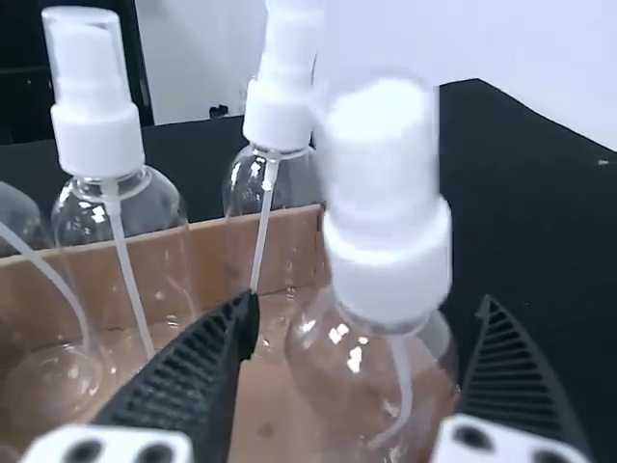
Question: Less than 5 centimetres between the lens and point (506, 353)? Write 1 for yes and 0 for no.
Answer: 0

Question: Compute the depth of point (586, 404) in camera coordinates. Use a full sentence.
Answer: The distance between the lens and point (586, 404) is 19.8 centimetres.

Question: So how far away from us is point (112, 191) in this picture? Use a full sentence.
Answer: Measured from the camera, point (112, 191) is 13.8 centimetres away.

Question: Looking at this photo, what's the depth of point (487, 93)? Use a full sentence.
Answer: The distance from the camera to point (487, 93) is 43.4 centimetres.

Question: Could you estimate how much farther point (594, 118) is from the camera than point (228, 202)? Use a full sentence.
Answer: Taking point (228, 202) as the reference, point (594, 118) is farther away by 22.5 centimetres.

Question: What's the range from the camera to point (236, 73)? Use a full sentence.
Answer: Point (236, 73) is at a depth of 142.6 centimetres.

Question: Tell me how far it is between point (236, 73) and point (506, 353). Use a full sentence.
Answer: The real-world distance between point (236, 73) and point (506, 353) is approximately 145.4 centimetres.

